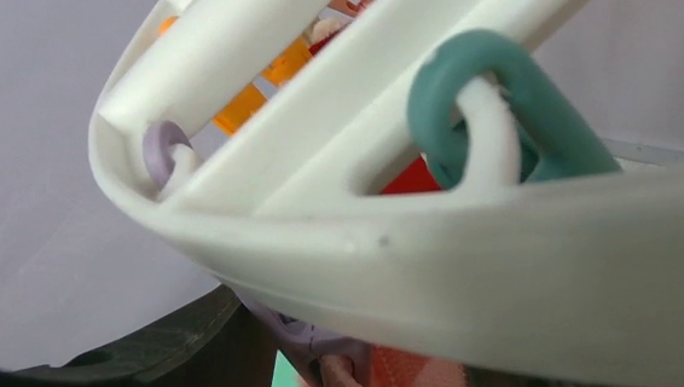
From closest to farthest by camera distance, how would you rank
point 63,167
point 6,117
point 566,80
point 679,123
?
point 679,123, point 566,80, point 6,117, point 63,167

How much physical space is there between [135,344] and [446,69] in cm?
6.3

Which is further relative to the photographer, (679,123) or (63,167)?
(63,167)

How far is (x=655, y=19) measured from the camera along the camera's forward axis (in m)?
0.436

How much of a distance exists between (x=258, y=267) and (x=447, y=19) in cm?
4.2

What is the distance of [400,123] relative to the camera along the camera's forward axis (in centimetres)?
7.3

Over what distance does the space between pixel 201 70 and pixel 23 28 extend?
603 millimetres

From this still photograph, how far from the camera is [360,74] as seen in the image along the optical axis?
0.074 m

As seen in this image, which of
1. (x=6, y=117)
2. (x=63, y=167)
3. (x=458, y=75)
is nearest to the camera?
(x=458, y=75)

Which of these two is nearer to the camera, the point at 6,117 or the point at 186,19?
the point at 186,19

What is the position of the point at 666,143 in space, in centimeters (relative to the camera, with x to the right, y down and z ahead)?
(34.6, -5.4, 53.4)

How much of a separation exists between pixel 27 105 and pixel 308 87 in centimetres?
66.0

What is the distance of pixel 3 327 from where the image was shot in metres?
0.664

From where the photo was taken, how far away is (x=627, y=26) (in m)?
0.458

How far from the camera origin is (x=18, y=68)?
0.608 metres

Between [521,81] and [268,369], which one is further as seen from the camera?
[268,369]

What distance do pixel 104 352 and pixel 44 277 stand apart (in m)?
0.691

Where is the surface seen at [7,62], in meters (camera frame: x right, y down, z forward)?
(-0.372, -0.146, 0.601)

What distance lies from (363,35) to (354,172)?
1.9 cm

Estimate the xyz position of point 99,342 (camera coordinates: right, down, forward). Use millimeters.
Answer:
(-338, 209, 746)

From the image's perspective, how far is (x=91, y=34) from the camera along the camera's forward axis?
2.119ft

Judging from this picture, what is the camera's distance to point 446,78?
0.066m

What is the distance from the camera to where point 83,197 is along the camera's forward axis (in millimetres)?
685
